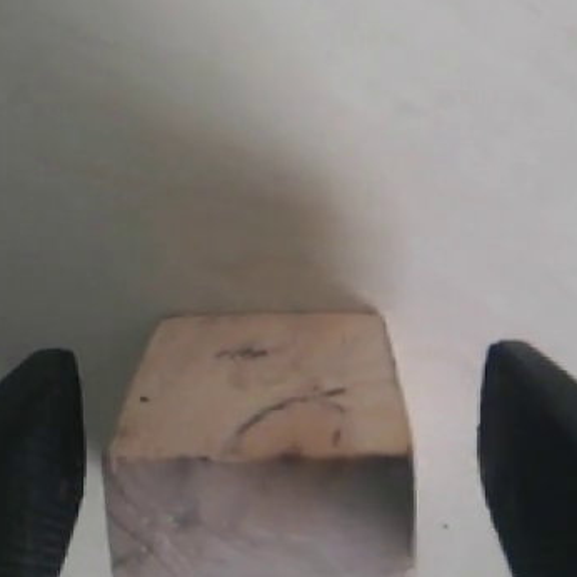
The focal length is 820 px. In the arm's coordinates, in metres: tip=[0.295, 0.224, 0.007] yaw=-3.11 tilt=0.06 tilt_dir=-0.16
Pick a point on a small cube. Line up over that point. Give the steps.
Small cube: at (260, 436)
Going straight down, the gripper lands at: (281, 409)
Gap right in the picture ≈ -0.002 m
Gap up in the picture ≈ 0.005 m (measured parallel to the ground, though from here the point appears below the landing spot)
Picture right, in the arm's axes = (cos(yaw), sin(yaw)) = (cos(-3.11), sin(-3.11)) = (-1.000, -0.032)
Picture up, in the arm's axes = (-sin(yaw), cos(yaw)) = (0.032, -1.000)
Move = gap right × picture right + gap up × picture up = -0.002 × (-1.000, -0.032) + 0.005 × (0.032, -1.000) = (0.002, -0.005) m
New position = tip + move = (0.295, 0.224) + (0.002, -0.005) = (0.297, 0.219) m
Length of the move = √(0.002² + (-0.005)²) = 0.005 m
Lined up before the move (within 0.02 m)? 0.005 < 0.02, so yes
